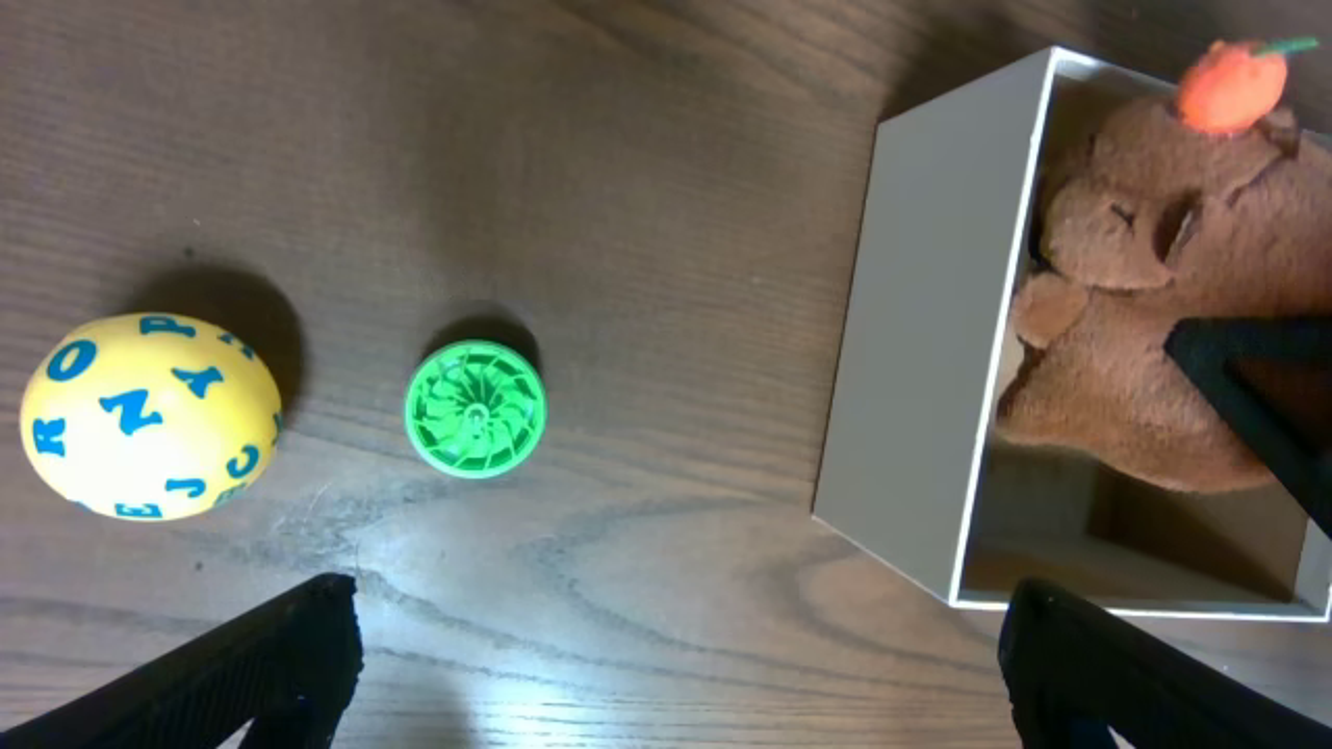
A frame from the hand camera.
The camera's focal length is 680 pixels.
Query: If we cropped this photo down to only its left half, would the lettered yellow ball still be in it?
[A] yes
[B] no
Result: A
Query: Suppose the picture is spun 180°: on which side of the green disc does the lettered yellow ball land, right or left?
[A] right
[B] left
Result: A
